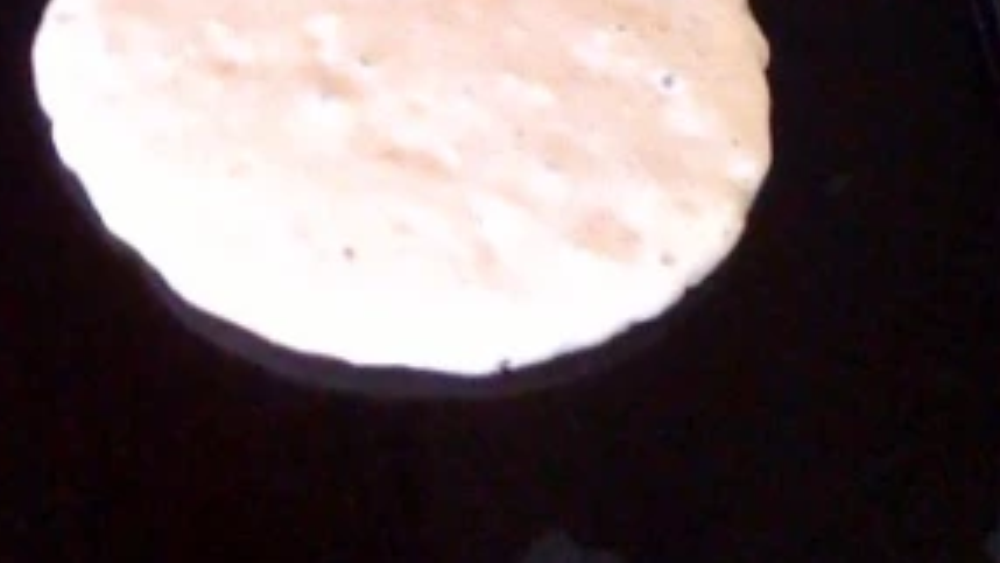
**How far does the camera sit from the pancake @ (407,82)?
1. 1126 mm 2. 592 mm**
2

